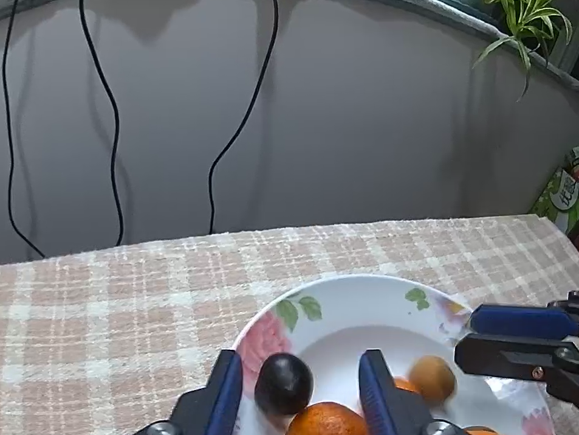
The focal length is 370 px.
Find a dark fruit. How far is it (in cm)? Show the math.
Location: (282, 390)
Opposite edges: (257, 378), (312, 392)
Apparent size = sqrt((312 - 257)^2 + (392 - 378)^2) = 57 px
Physical size ≈ 2.2 cm
Distance = focal length * physical size / apparent size = 370 * 2.2 / 57 = 14.3 cm
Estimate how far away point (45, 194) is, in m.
0.334
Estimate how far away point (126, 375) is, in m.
0.162
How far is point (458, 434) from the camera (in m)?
0.073
